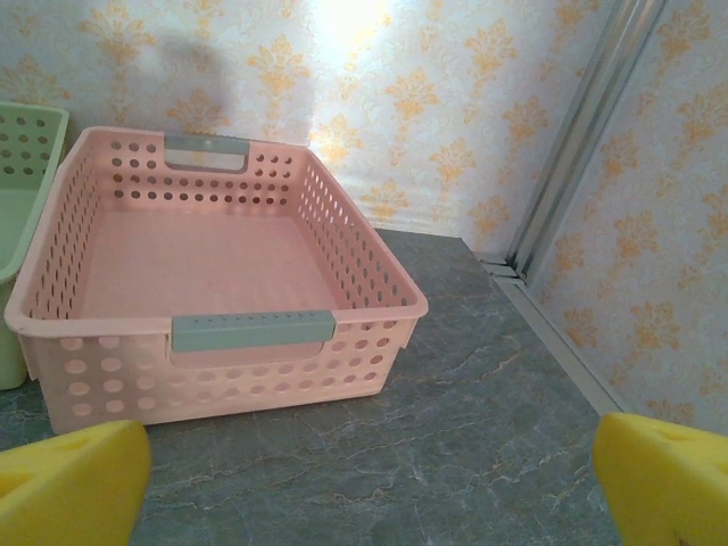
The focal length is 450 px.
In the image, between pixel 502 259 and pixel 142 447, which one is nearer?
pixel 142 447

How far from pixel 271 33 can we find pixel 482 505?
0.426 metres

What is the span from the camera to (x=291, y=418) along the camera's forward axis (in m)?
0.276

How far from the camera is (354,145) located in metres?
0.493

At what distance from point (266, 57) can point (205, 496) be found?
0.381 metres

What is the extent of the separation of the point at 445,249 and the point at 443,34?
23.4 centimetres

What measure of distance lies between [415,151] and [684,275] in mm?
294

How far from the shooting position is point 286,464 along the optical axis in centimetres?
24.8

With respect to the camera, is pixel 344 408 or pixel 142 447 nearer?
pixel 142 447

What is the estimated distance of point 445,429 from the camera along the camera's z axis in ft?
0.975

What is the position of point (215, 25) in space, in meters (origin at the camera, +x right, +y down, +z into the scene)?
(-0.141, -0.224, 0.406)

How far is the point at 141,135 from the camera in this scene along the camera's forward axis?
0.410 m

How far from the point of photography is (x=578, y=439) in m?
0.317

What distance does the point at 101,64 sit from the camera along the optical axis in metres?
0.403

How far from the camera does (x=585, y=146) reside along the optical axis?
510mm

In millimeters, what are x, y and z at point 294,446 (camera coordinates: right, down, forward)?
(-44, 104, 260)

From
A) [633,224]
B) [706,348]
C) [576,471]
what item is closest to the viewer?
[576,471]

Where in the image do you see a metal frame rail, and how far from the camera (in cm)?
(569, 171), 52.7 cm
